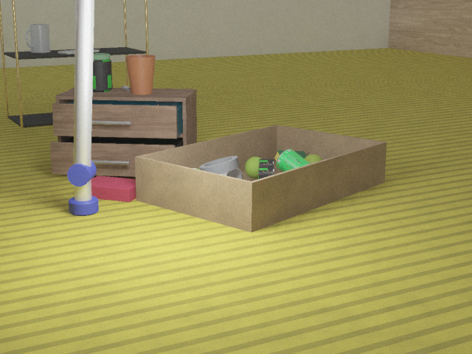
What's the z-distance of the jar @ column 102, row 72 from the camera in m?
2.38 m.
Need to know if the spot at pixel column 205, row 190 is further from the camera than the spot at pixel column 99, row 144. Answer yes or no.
No.
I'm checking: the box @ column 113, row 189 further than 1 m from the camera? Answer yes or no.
Yes.
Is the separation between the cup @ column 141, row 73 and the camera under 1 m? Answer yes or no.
No.
